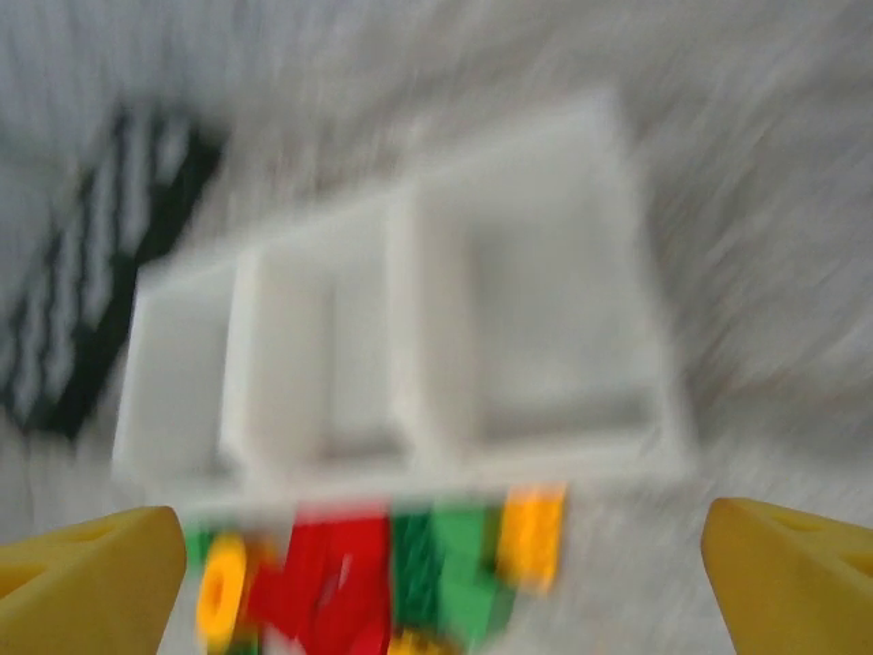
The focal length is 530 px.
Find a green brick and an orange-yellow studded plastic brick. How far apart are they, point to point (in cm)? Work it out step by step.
Green brick: pixel (465, 528), depth: about 27.8 cm
Orange-yellow studded plastic brick: pixel (528, 546), depth: about 27.5 cm
Gap in the image plane: about 3.4 cm
Depth gap = 27.8 - 27.5 = 0.3 cm
Straight-line distance = sqrt(gap in the image plane^2 + depth gap^2) = sqrt(3.4^2 + 0.3^2) = 3.4 cm
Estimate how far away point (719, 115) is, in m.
0.305
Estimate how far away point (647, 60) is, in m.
0.338
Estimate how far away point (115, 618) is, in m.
0.076
